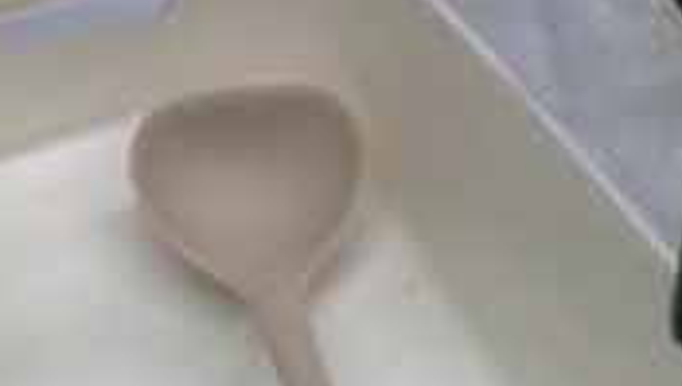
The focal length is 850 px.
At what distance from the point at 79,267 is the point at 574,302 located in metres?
0.17

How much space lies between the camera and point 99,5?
325mm

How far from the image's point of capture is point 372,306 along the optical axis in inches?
12.42

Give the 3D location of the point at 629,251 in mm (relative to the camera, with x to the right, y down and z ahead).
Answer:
(76, 15, 240)

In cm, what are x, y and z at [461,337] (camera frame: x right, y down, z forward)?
(4.2, 5.1, 31.3)

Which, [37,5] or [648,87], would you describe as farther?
[648,87]

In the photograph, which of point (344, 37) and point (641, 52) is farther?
point (641, 52)

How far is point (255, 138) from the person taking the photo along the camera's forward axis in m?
0.32

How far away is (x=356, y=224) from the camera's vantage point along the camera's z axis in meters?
0.34

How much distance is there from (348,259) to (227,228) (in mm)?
47

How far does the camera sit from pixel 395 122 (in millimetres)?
324

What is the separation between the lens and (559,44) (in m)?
0.41

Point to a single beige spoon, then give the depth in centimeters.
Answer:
(274, 247), 31.4 centimeters

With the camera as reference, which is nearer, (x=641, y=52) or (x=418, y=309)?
(x=418, y=309)

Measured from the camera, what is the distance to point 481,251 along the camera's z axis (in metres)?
0.30

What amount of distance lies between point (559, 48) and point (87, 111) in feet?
0.73

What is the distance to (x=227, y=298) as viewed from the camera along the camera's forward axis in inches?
12.17

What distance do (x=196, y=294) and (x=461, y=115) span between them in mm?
114
